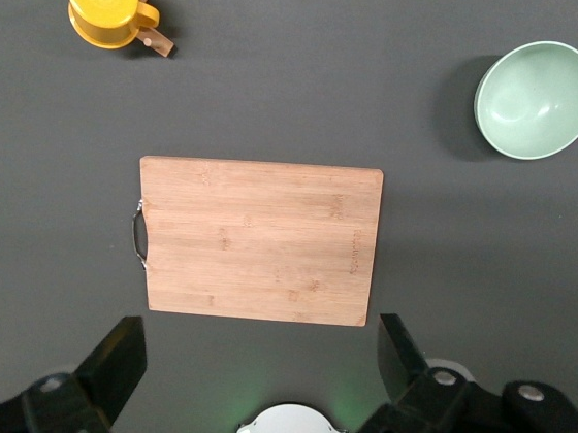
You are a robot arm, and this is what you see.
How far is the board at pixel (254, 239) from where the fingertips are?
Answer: 405 mm
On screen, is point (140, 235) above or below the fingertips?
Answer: above
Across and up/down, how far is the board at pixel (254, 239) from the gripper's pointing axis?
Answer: 38 mm to the left, then 43 mm down
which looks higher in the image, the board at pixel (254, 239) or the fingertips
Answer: the board at pixel (254, 239)
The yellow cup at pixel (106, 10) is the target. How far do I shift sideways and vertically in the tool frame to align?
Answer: 178 mm to the left, then 225 mm up
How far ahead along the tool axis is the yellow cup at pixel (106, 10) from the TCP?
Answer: 267 mm
